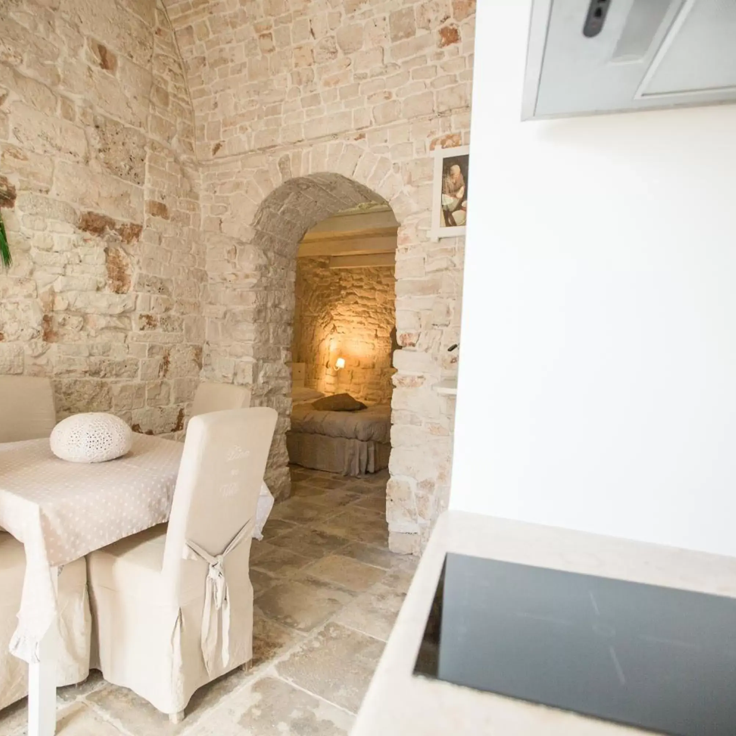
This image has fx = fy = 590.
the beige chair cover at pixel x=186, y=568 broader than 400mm yes
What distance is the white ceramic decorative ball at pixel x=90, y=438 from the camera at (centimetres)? 204.2
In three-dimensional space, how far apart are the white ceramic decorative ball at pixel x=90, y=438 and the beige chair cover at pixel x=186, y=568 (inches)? 23.5
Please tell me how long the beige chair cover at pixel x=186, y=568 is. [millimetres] 941
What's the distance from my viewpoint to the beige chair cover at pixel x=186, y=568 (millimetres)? 1780
